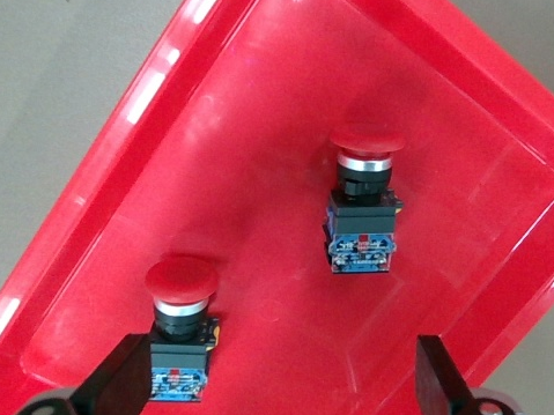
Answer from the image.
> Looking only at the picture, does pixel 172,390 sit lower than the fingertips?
yes
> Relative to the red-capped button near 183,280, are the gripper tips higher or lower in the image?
lower
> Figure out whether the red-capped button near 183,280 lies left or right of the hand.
left
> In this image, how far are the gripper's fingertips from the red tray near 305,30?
15.3 centimetres
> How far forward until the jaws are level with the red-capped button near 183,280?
7.2 centimetres
